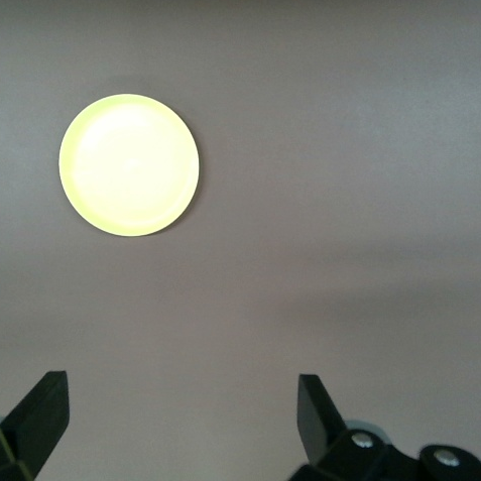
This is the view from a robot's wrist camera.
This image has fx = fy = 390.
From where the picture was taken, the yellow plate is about 53.1cm away.
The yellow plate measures 18.7cm across.
